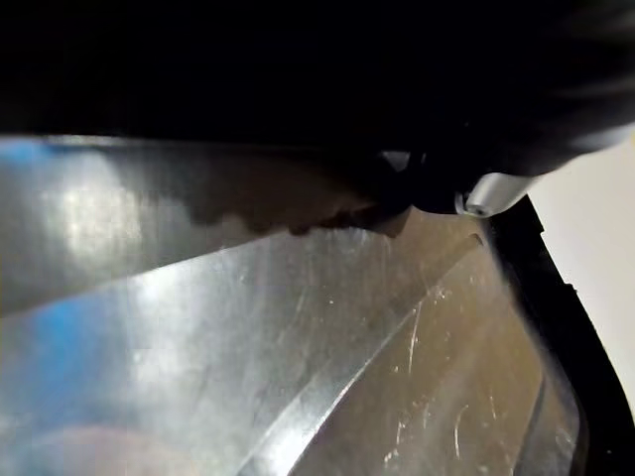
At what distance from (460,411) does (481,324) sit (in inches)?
1.60

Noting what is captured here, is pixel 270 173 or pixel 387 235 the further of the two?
pixel 387 235

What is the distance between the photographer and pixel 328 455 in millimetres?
72

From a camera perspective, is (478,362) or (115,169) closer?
(115,169)

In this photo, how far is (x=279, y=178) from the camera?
0.265ft

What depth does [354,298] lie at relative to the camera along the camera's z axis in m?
0.086

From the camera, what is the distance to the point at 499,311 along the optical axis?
146mm

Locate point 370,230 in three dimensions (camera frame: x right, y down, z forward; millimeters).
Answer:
(14, -5, 95)

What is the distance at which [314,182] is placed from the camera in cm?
9.0

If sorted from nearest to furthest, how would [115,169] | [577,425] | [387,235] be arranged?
[115,169]
[387,235]
[577,425]

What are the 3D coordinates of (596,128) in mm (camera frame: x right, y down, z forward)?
(47, -21, 52)

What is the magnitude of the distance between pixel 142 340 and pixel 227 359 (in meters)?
0.016

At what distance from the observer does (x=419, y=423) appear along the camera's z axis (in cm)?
9.6

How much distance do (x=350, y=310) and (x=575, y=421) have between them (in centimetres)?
16.4

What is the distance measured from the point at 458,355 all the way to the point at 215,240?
106 millimetres

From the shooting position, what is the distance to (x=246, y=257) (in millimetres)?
67

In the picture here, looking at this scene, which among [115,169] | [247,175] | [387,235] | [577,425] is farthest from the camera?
[577,425]

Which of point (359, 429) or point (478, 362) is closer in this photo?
point (359, 429)

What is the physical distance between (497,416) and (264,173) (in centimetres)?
13.5

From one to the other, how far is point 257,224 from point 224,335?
0.086ft

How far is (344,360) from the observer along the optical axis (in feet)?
0.259

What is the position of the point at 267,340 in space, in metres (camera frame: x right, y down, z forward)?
(-0.013, 0.021, 0.066)

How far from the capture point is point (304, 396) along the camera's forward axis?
0.229 feet
